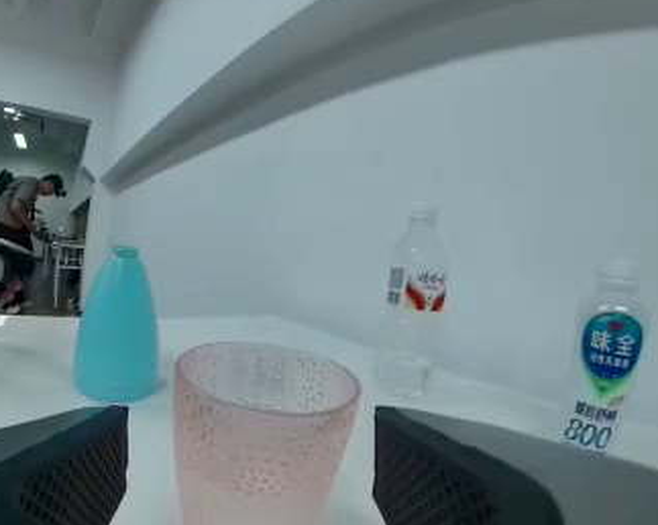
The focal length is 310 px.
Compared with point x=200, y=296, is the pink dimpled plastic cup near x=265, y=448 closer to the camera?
Yes.
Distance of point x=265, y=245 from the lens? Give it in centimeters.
85.8 centimeters.
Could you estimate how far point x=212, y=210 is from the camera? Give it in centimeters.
108.1 centimeters.
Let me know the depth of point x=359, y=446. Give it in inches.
9.5 inches.
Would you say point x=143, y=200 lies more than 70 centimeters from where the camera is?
Yes.
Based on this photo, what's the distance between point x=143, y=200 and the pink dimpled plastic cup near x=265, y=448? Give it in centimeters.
201.4 centimeters.
